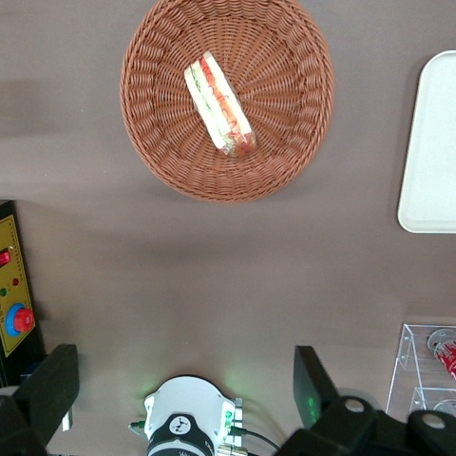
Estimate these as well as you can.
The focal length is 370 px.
Operator: For alignment with the round reddish-brown wicker basket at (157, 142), how much vertical motion in the tool frame does the gripper need (cm)? Reply in plain English.
Robot: In the gripper's frame, the round reddish-brown wicker basket sits relative to its pointing line, up or down, at 12.1 centimeters up.
Operator: Would the gripper still be short of the round reddish-brown wicker basket after advancing 26 centimeters in the direction it points? True or false?
Robot: true
Operator: vertical distance from gripper axis to the sandwich (end-effector frame) (cm)? Reply in plain English.
Robot: The up/down offset of the sandwich from the tool axis, in the tool frame, is 16.2 centimeters up.
Operator: I need to center on the round reddish-brown wicker basket. Shift left or right? Reply in plain English.
Robot: Relative to my fingers, the round reddish-brown wicker basket is on my left.
